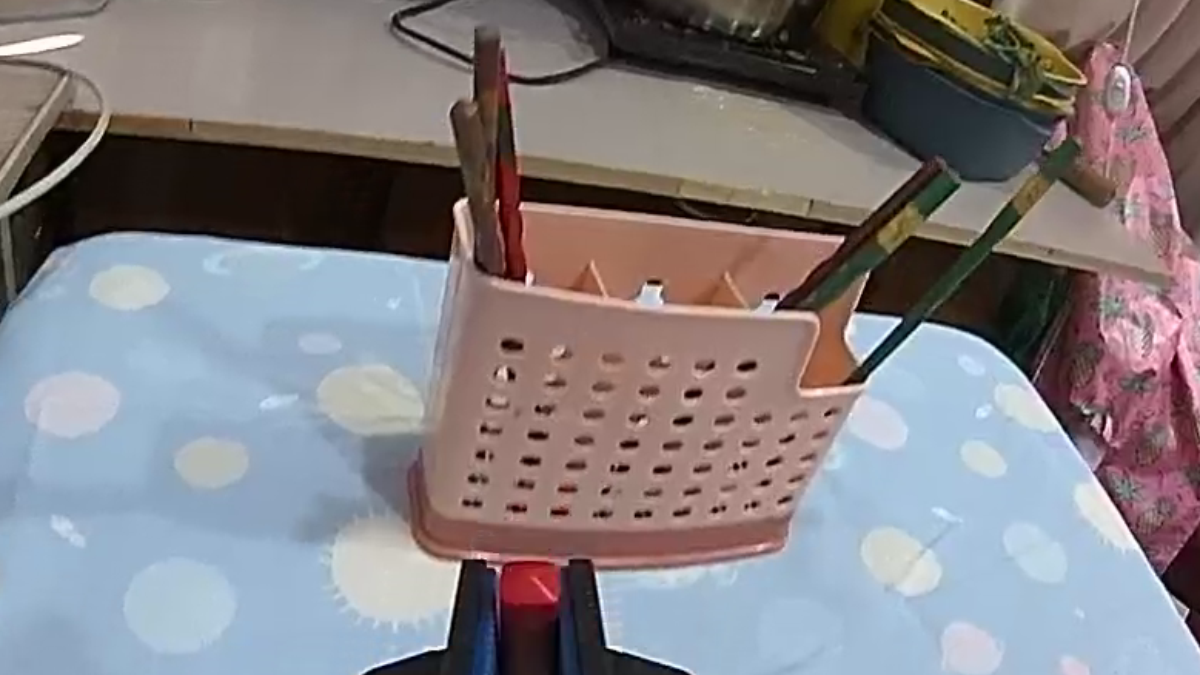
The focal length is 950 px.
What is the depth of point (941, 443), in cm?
55.5
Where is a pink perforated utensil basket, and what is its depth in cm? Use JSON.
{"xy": [604, 427], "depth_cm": 37.5}
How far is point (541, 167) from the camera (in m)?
0.68
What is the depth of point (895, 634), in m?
0.42
